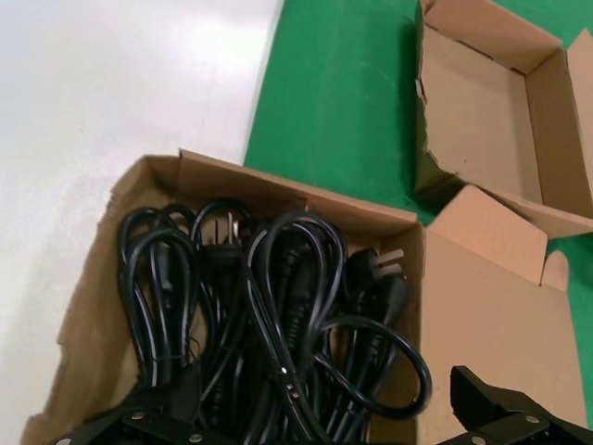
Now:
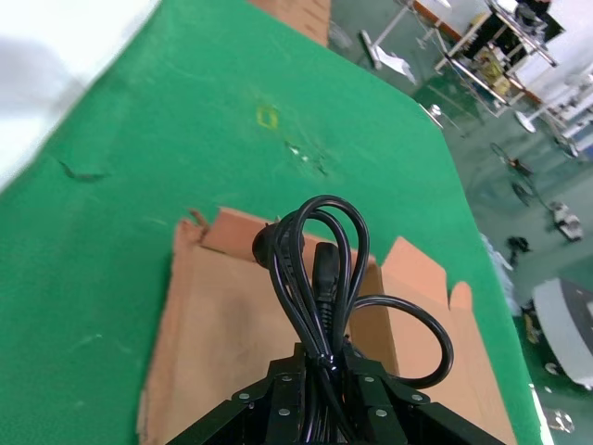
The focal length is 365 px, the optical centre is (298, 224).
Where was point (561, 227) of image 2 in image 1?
out of view
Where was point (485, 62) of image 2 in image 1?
out of view
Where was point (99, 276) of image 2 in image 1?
[362, 30]
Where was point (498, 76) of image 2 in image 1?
out of view
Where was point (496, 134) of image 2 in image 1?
out of view
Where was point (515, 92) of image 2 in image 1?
out of view
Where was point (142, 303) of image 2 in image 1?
[389, 52]
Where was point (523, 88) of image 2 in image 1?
out of view
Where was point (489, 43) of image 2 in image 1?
out of view
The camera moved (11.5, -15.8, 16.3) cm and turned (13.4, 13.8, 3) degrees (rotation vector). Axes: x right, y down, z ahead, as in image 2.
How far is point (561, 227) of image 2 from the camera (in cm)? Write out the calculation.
In image 1: out of view, so can't triangulate
Depth by eye: about 330.2 cm
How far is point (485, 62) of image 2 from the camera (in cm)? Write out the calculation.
In image 1: out of view, so can't triangulate
Depth by eye: about 424.6 cm
